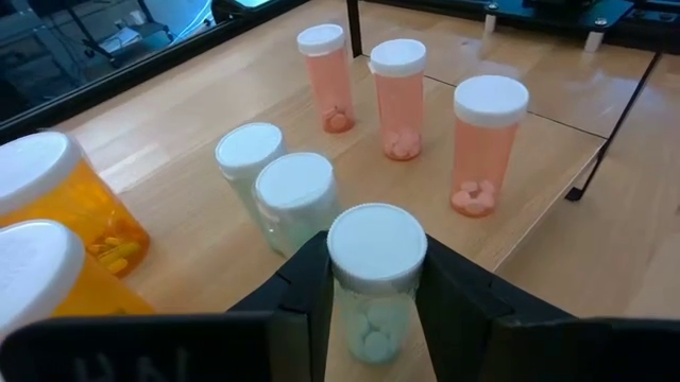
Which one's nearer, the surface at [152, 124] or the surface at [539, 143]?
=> I'd say the surface at [539, 143].
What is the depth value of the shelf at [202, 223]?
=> The shelf at [202, 223] sits about 19 cm away.
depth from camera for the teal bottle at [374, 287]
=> It's roughly 9 cm from the lens.
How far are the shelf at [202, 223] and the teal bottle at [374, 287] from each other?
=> About 14 cm apart.
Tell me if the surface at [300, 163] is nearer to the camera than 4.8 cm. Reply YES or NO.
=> NO
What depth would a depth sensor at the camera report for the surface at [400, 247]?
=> It's about 9 cm away.
